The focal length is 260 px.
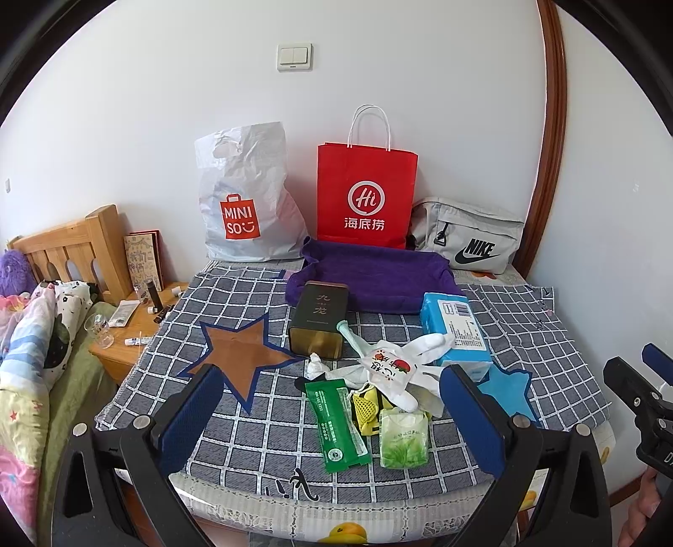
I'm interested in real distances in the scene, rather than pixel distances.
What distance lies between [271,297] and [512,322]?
0.521 m

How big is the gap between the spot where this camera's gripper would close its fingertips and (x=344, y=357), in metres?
0.273

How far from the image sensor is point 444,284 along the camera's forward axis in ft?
1.794

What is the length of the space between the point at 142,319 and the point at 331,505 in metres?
0.742

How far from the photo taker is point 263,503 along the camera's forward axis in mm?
208

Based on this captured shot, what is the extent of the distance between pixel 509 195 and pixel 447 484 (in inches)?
32.07

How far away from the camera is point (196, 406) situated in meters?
0.081

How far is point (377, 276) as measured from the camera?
0.576 m

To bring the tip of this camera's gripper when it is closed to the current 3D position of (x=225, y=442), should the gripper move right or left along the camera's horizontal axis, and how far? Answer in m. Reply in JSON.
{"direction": "left", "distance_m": 0.133}

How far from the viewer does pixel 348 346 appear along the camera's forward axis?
0.414 meters

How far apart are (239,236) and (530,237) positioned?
2.965ft

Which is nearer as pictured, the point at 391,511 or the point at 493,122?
the point at 391,511

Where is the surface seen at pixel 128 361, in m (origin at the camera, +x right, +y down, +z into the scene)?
(-0.550, 0.186, 0.520)

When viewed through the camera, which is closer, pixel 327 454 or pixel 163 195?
pixel 327 454

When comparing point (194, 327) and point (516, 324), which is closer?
point (194, 327)

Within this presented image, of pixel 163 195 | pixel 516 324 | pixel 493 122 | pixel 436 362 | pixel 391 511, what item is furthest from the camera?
pixel 163 195

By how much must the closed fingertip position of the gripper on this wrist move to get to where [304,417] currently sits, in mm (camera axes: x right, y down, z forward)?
(-35, 125, 174)

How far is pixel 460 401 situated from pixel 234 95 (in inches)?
30.13

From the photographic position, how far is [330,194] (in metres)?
0.566

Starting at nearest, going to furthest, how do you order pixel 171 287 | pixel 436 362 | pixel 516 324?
pixel 436 362
pixel 516 324
pixel 171 287

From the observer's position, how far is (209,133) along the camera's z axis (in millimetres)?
559

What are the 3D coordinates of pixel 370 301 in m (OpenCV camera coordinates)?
(0.069, 0.016, 0.464)

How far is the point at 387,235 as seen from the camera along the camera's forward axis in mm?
619

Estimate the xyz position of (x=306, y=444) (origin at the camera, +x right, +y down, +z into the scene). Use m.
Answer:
(-0.032, 0.184, 0.275)

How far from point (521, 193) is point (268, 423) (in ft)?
3.039

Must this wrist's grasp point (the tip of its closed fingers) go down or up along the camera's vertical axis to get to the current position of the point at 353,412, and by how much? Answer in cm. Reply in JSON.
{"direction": "down", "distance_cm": 12.1}

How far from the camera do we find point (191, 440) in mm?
73
